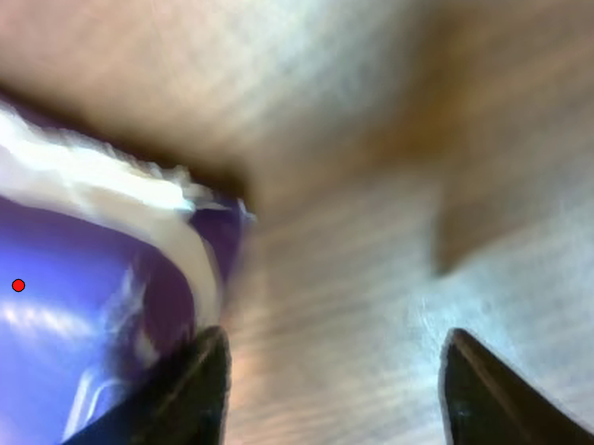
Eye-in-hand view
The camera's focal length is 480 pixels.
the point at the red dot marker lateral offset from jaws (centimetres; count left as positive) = 6.7
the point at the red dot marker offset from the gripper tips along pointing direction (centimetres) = 0.9
